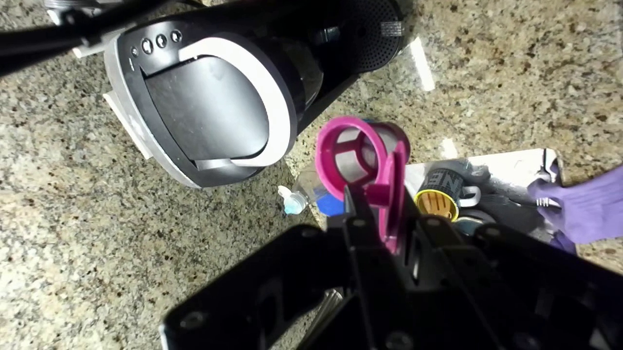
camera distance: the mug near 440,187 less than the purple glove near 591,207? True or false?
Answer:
false
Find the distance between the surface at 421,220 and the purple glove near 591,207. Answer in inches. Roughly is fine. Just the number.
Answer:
20
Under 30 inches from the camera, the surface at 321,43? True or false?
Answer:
true
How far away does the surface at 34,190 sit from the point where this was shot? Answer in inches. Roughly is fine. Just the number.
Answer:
19
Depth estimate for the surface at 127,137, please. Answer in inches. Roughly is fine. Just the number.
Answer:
22
